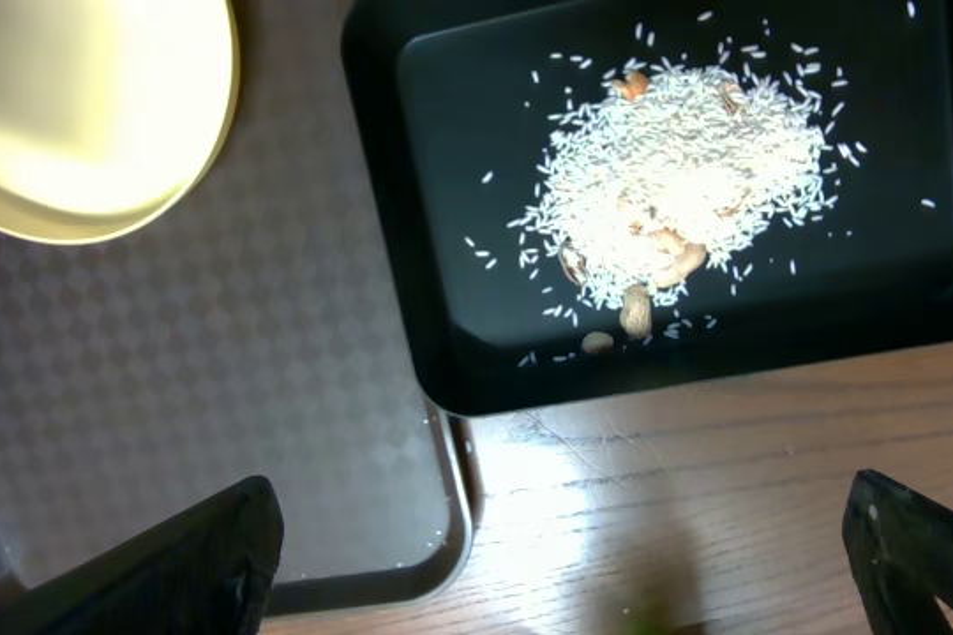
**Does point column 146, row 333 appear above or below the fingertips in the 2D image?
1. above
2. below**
1

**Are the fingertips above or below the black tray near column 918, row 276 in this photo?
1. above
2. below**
2

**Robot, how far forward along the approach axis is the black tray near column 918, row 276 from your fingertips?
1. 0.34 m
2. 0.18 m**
2

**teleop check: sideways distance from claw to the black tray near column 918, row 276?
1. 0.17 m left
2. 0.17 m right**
2

